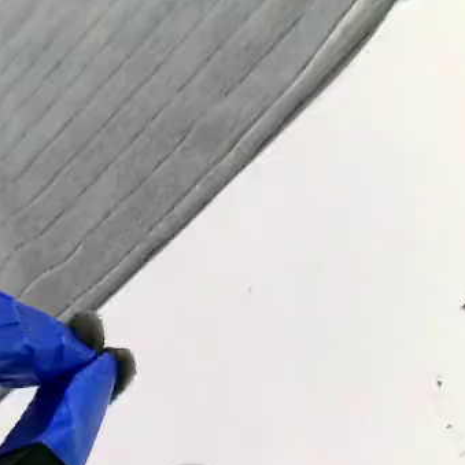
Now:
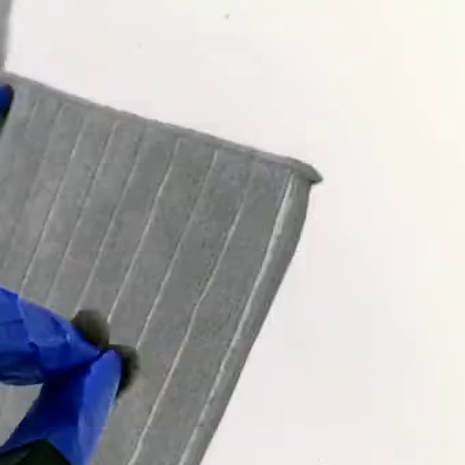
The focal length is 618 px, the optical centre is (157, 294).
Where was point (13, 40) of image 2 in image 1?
out of view
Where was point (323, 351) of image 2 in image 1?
[310, 168]
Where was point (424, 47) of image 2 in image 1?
out of view
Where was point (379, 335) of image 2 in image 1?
[381, 157]
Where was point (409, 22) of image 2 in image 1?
out of view
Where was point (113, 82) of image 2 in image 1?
out of view
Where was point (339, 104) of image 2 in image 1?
out of view
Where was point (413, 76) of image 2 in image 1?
out of view
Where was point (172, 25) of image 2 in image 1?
out of view
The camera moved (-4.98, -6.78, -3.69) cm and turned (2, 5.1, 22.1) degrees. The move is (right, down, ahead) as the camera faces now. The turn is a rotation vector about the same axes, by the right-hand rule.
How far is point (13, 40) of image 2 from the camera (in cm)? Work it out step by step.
Match in image 1: out of view, so can't triangulate
Estimated depth ≈ 39.2 cm
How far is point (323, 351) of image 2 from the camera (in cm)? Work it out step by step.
Match in image 1: (310, 168)
Lens distortion: small
Corrected for the turn = (310, 168) rotated by (-2, -5.1, -22.1) degrees = (200, 155)
Parallax in y = 155 − 351 = -196 px
Pixels from centre = 155 − 294 = -139 px
Depth = (focal length × move down − pixels from centre × move ahead) ÷ parallax = (618 × (-6.78) − (-139) × (-3.69)) ÷ (-196) = (-4190.04 − 512.91) ÷ (-196) = -4702.95 ÷ (-196) = 24.0 cm
